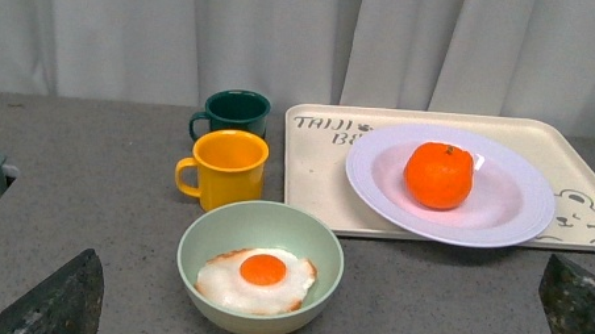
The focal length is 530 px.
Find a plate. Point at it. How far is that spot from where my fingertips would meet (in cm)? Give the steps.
Where the fingertips would meet: at (322, 268), depth ≈ 10.2 cm
Plate: at (508, 208), depth ≈ 58.0 cm
Forward = object depth − fingertip depth = 58.0 − 10.2 = 47.8 cm
Right of the fingertips ≈ 25.5 cm
Down from the fingertips ≈ 2.0 cm
Straight-line distance = √(forward² + right² + down²) = √(47.8² + 25.5² + 2.0²) = 54.2 cm
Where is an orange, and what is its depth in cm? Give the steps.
Position in the image: (441, 168)
Edge pixels: (404, 171), (472, 180)
Size in pixels = √((472 − 404)² + (180 − 171)²) = 69 px
Actual size ≈ 7.0 cm
Depth = focal length × actual size / size in pixels = 530 × 7.0 / 69 = 53.8 cm
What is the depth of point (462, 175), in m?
0.546
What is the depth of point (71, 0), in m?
0.679
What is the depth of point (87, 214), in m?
0.545
